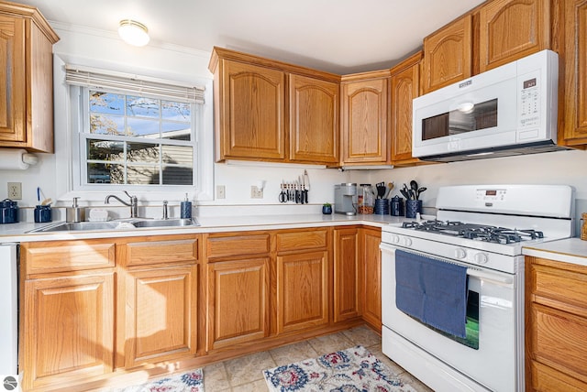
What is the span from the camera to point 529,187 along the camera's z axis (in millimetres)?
1655

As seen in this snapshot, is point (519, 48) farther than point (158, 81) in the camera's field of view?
No

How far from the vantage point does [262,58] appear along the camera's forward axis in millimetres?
2215

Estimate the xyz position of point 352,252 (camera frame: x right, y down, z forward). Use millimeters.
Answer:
(492, 469, 2303)

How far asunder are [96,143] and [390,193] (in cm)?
263

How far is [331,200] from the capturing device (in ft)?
9.54

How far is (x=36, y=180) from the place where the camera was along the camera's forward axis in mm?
1937

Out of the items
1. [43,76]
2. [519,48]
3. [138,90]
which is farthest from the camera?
[138,90]

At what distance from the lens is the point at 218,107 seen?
2160 millimetres

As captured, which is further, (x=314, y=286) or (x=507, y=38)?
(x=314, y=286)

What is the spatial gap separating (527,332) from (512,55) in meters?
1.46

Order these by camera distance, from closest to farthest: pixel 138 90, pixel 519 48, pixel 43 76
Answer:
1. pixel 519 48
2. pixel 43 76
3. pixel 138 90

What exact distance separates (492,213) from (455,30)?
1.25 meters

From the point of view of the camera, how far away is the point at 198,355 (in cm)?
183

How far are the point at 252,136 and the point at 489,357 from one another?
1994mm

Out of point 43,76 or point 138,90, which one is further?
point 138,90

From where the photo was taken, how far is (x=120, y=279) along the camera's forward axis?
1.64m

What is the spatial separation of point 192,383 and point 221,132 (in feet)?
5.58

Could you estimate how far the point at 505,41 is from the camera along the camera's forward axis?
5.22ft

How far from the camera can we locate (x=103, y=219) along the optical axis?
203cm

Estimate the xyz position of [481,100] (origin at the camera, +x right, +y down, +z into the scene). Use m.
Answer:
(1.11, -0.57, 1.64)

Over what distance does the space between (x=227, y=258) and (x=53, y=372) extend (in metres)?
1.09

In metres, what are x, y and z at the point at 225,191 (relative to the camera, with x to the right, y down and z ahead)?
(-0.61, -0.04, 2.46)
